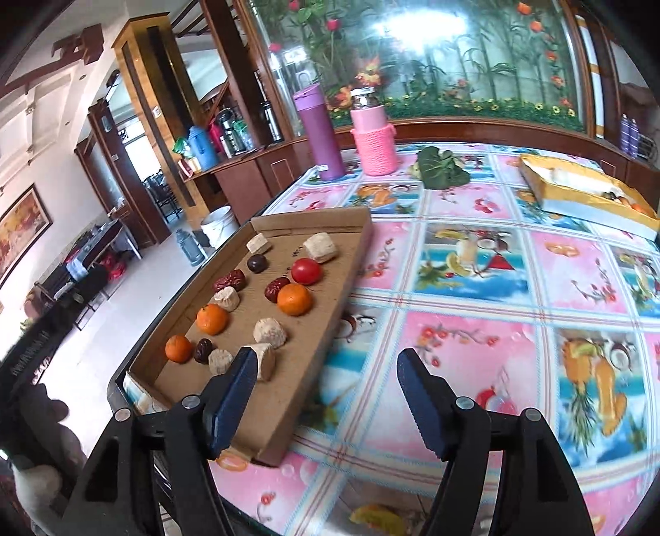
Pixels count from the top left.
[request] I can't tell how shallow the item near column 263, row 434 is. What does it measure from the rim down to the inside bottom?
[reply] 33 millimetres
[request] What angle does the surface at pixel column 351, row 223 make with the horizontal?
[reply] 88 degrees
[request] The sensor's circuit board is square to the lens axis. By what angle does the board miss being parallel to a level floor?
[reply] 53 degrees
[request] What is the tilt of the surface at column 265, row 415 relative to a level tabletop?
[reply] 0 degrees
